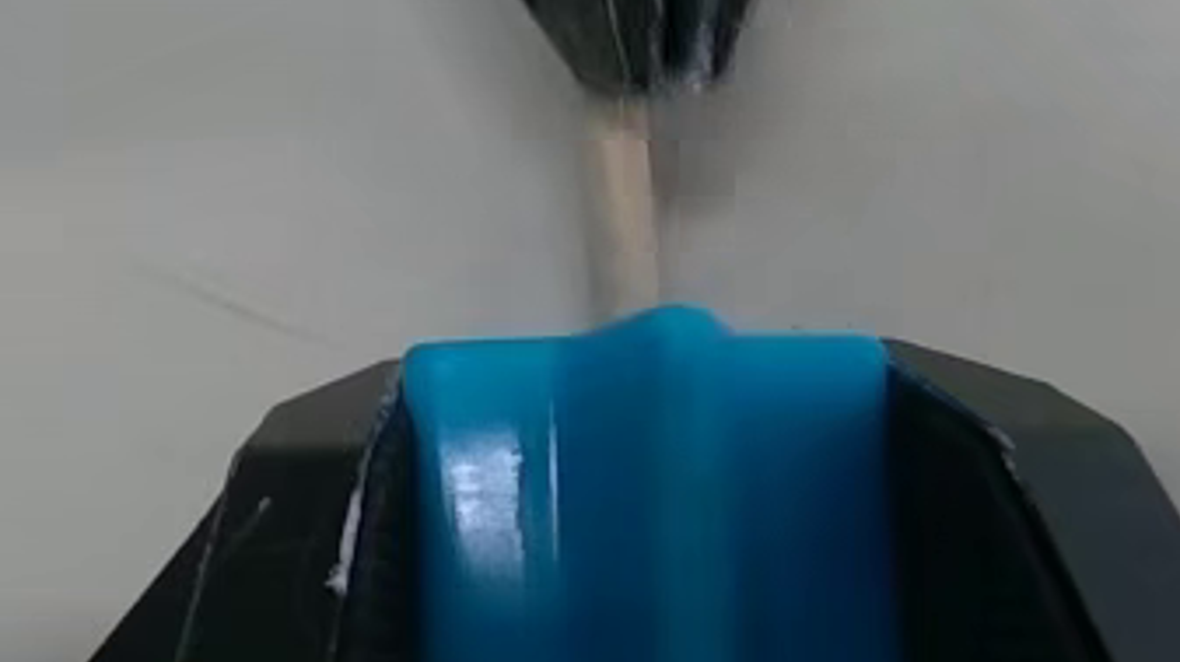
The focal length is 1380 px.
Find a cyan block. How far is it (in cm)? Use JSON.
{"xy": [660, 565], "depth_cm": 8.0}
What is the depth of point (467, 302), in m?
0.108
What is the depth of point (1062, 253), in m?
0.108
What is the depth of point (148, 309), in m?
0.109
